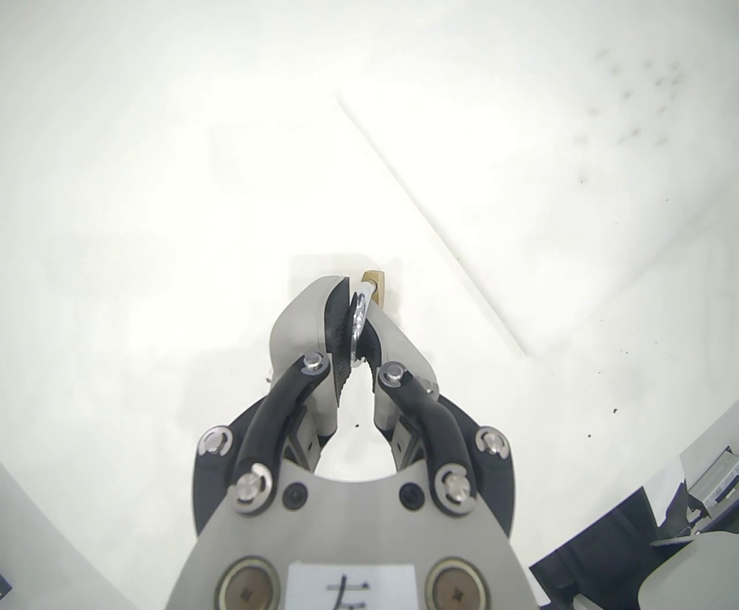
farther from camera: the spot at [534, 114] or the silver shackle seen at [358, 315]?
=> The spot at [534, 114]
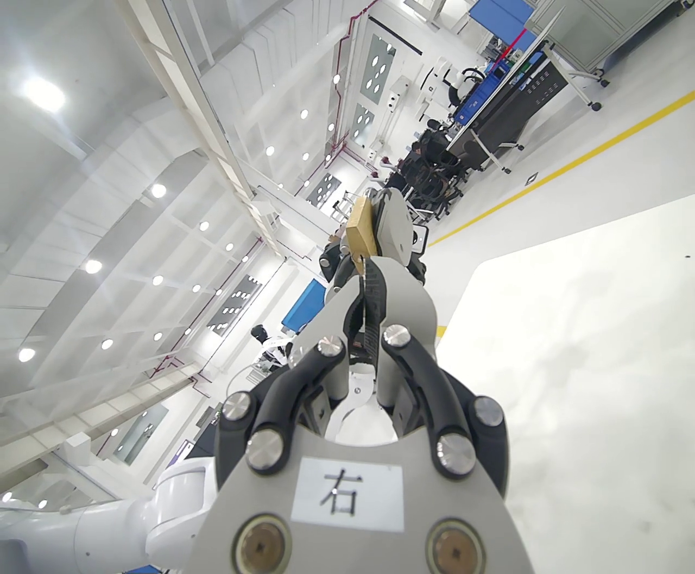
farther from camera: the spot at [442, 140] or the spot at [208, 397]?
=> The spot at [208, 397]
